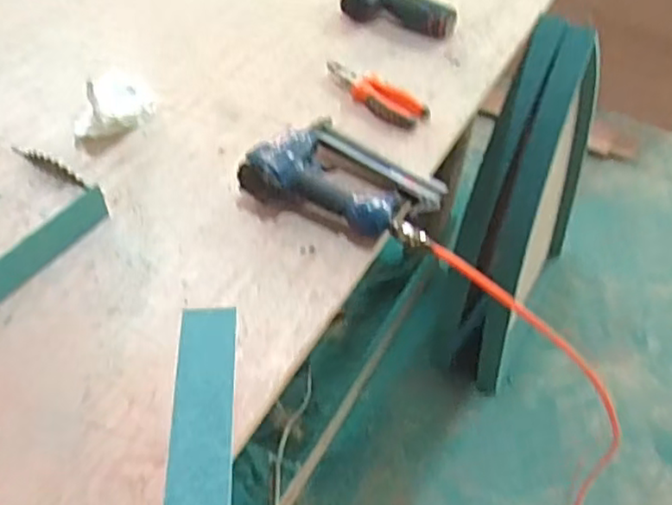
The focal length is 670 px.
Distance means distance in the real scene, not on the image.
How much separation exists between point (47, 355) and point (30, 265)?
119 millimetres

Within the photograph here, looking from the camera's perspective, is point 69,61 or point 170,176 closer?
point 170,176

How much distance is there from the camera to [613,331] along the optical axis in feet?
5.60

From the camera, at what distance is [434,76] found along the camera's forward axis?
1.01 meters

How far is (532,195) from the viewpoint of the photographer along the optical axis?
1.25 meters

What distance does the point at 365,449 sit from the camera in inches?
58.20

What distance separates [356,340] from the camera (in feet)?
5.47

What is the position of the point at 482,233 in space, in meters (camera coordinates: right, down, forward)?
(0.290, -0.038, 1.316)

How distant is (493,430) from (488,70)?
2.891 feet

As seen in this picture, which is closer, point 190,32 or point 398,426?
point 190,32

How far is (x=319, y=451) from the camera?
1.34 meters

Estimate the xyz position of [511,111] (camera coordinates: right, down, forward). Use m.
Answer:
(0.314, -0.250, 1.187)

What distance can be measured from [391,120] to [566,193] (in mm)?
872

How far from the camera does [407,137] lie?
3.126 feet

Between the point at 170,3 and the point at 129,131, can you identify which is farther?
the point at 170,3

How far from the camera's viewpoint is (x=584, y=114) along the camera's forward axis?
148.7 centimetres

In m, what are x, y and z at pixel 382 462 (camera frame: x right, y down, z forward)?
(0.103, 0.465, 1.478)

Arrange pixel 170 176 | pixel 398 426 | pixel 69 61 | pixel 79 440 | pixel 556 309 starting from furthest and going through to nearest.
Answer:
pixel 556 309, pixel 398 426, pixel 69 61, pixel 170 176, pixel 79 440

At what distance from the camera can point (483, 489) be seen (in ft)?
4.88

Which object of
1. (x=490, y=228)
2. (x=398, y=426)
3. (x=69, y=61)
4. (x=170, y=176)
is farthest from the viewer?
(x=398, y=426)

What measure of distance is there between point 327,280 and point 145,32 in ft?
1.85

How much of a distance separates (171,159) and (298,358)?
0.35 metres

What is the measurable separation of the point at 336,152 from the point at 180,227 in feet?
0.76
